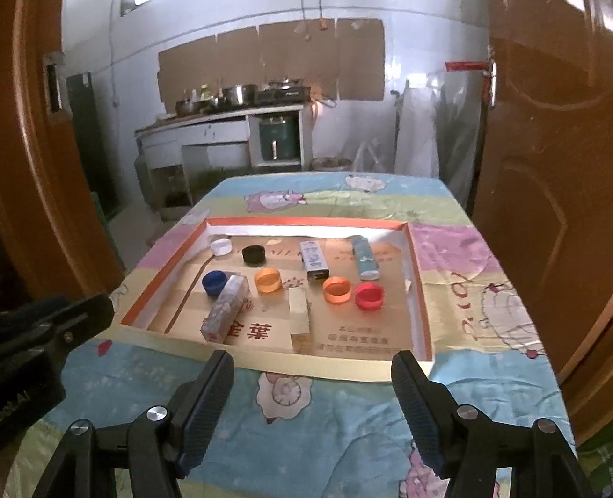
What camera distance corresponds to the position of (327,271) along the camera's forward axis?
318 mm

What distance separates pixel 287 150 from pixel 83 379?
174.5cm

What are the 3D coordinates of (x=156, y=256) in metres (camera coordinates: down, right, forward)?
(0.008, -0.234, 0.407)

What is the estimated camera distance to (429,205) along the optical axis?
509 millimetres

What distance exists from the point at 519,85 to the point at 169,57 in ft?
7.959

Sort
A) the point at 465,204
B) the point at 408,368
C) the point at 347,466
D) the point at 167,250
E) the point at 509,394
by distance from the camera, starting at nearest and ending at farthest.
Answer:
the point at 408,368 < the point at 347,466 < the point at 509,394 < the point at 167,250 < the point at 465,204

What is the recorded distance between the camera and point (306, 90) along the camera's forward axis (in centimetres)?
153.1

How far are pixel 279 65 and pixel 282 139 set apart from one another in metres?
0.669

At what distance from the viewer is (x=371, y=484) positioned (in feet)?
0.469

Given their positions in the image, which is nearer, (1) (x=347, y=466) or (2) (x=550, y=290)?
(1) (x=347, y=466)

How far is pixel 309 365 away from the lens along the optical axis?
213 millimetres

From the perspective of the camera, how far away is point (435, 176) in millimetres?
1397

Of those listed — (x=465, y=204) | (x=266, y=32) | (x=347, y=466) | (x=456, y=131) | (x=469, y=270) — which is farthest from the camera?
(x=266, y=32)

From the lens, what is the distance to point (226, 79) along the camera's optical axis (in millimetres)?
1907

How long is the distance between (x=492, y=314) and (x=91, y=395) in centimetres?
43.4

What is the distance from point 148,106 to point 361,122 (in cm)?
182.9

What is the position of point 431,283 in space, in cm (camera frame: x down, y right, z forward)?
(3.8, 14.8, 31.8)

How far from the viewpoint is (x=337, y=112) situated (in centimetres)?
193.0

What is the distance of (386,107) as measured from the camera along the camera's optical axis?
1882 mm

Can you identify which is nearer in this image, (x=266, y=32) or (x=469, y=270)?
(x=469, y=270)

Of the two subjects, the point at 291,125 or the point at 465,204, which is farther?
the point at 291,125

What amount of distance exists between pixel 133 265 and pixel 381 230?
167.5cm

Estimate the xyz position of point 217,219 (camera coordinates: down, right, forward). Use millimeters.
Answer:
(-47, -136, 426)
